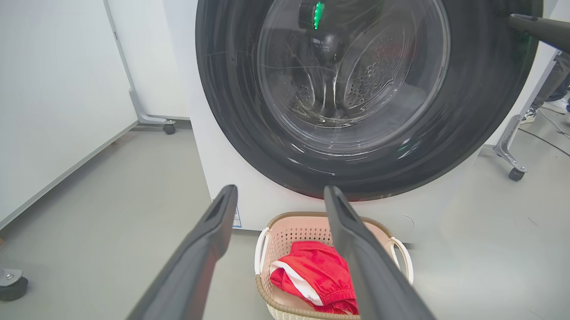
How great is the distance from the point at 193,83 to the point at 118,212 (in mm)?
567

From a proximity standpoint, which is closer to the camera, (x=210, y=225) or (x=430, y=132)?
(x=210, y=225)

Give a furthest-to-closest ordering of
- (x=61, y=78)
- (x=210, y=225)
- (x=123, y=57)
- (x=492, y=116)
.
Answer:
(x=123, y=57)
(x=61, y=78)
(x=492, y=116)
(x=210, y=225)

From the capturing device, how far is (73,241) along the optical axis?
1.961 ft

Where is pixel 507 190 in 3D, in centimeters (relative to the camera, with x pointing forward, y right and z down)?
(85.7, 89.9, 7.2)

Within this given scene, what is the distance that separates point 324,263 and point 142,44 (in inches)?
44.64

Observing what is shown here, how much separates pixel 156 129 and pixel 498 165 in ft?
5.81

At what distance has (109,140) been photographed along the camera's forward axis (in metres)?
0.93

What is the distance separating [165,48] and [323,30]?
33.84 inches

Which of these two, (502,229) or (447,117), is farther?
(502,229)

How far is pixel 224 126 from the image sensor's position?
41.3 cm

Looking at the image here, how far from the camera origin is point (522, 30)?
0.25 metres

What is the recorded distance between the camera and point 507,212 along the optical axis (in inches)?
29.67

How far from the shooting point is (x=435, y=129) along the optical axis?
35.9cm

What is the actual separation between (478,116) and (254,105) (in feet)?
1.19

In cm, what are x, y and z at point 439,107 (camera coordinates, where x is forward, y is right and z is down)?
(34.3, 24.4, -10.4)

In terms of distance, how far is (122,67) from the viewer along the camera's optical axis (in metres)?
0.96

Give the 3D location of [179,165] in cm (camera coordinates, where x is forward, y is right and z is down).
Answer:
(92.5, -46.1, -3.0)

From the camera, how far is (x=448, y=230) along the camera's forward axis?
0.69 meters

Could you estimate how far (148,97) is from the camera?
1.07 metres

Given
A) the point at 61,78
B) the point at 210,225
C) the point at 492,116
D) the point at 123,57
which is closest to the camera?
the point at 210,225

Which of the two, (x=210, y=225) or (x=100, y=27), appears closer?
(x=210, y=225)

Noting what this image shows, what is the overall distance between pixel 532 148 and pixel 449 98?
1.41 m
